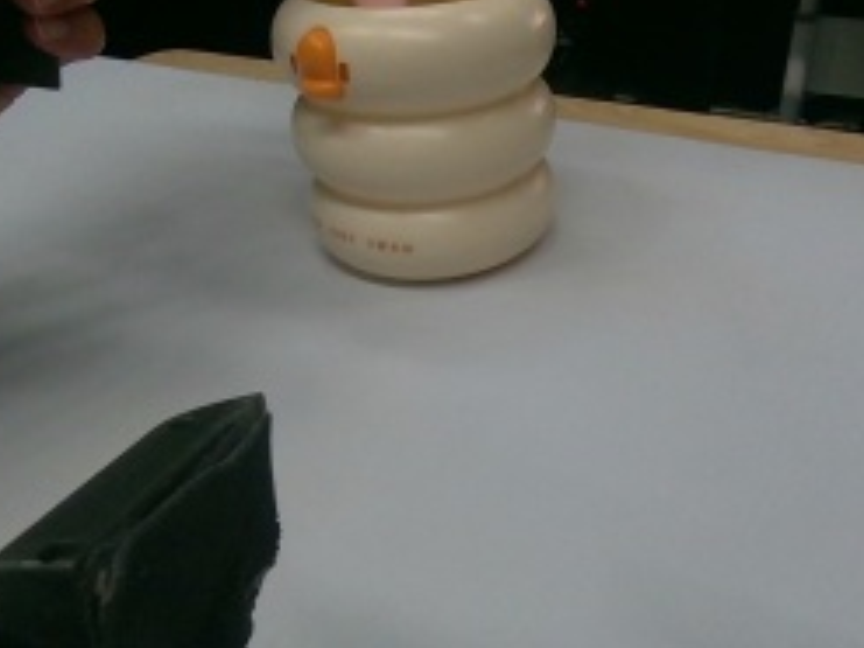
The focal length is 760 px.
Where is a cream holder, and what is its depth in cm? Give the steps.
Pixel: (425, 113)
Endpoints: (292, 127), (550, 127)
Apparent size = 550 − 292 = 258 px
Actual size ≈ 9.5 cm
Distance from the camera = focal length × actual size ÷ apparent size = 760 × 9.5 ÷ 258 = 28.0 cm
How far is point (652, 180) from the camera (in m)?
0.370
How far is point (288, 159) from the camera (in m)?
0.406
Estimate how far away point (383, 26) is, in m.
0.240
